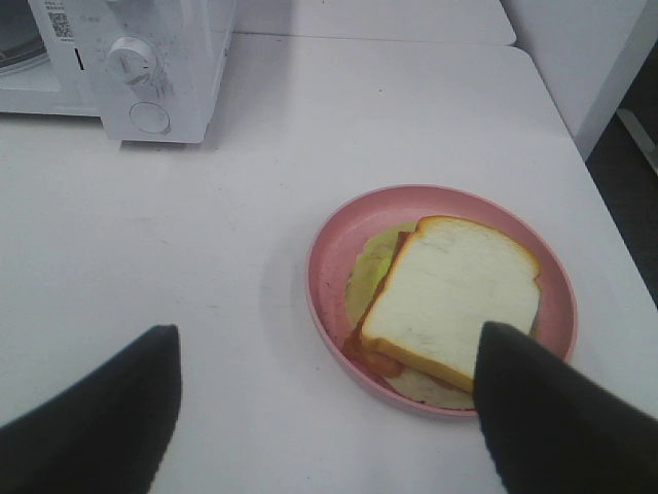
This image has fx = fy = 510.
For the round button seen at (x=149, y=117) versus the pink plate seen at (x=382, y=208) in the camera frame, the vertical direction is up.
Relative to the sandwich, the round button is on the left in the image.
Relative to the pink plate seen at (x=382, y=208), the round button is on the left in the image.
Sliding the sandwich over to the round button would move it in the image in this vertical direction: up.
